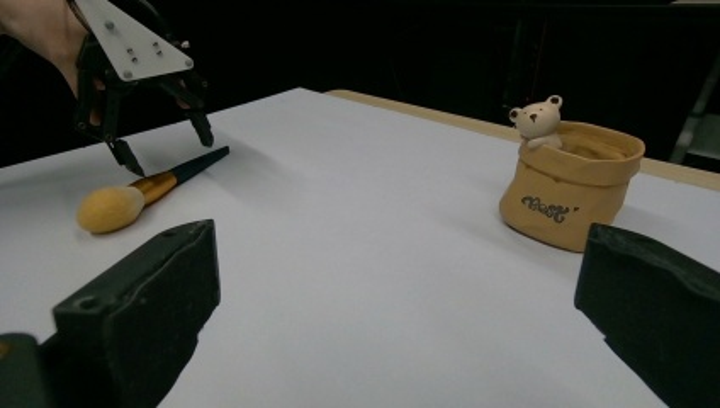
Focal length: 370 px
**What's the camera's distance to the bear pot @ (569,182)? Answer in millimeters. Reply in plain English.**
Roughly 249 mm from the viewpoint.

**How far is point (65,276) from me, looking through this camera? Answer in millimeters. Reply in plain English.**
Around 281 mm.

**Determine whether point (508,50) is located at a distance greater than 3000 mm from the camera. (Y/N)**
N

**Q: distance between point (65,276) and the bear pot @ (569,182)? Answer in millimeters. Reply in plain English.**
About 376 mm apart.

